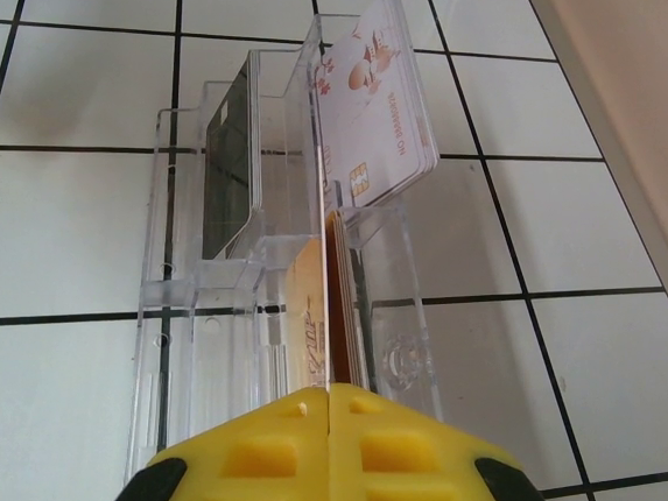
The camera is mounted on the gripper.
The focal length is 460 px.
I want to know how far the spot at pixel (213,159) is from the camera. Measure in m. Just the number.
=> 0.219
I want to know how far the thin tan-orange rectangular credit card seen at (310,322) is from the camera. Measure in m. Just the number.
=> 0.160
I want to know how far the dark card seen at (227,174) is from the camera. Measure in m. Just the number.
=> 0.198
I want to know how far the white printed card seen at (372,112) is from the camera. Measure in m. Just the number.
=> 0.170
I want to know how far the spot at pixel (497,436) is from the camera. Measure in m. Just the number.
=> 0.231
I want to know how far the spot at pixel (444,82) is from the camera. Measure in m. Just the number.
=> 0.339
